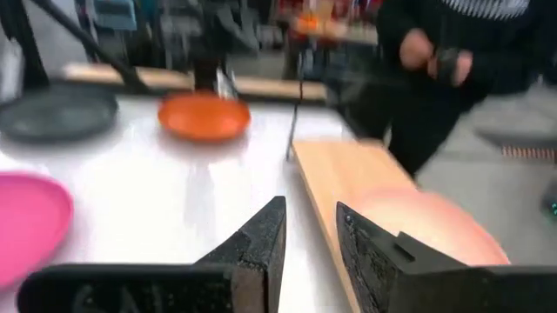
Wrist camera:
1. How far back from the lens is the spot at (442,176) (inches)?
84.5
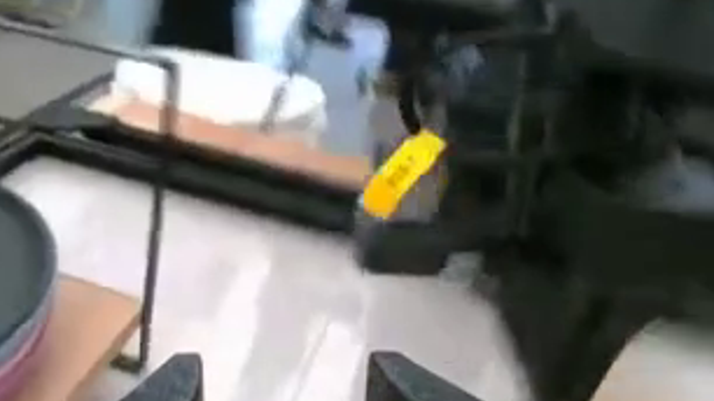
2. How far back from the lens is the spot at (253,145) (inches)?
26.7
